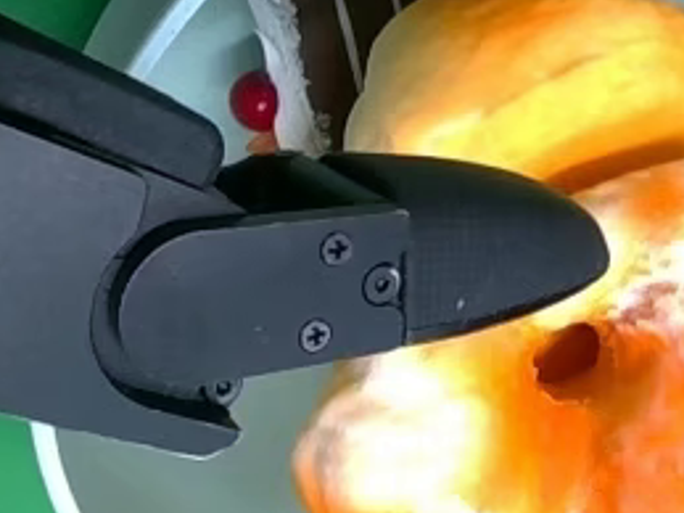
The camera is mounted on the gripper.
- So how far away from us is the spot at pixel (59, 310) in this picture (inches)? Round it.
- It's 4 inches away.
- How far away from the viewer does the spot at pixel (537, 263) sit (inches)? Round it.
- 6 inches, roughly.
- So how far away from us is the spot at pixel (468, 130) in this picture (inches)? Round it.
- Maybe 7 inches.
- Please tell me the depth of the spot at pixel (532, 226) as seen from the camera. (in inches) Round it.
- 5 inches.
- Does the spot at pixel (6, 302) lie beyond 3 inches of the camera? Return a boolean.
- true
